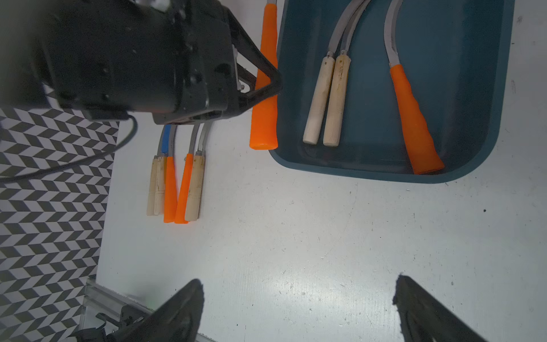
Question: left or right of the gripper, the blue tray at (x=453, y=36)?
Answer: right

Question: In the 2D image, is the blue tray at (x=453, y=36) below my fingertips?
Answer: no

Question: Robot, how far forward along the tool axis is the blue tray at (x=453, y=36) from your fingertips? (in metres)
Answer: 0.228

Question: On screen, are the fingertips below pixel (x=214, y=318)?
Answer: no

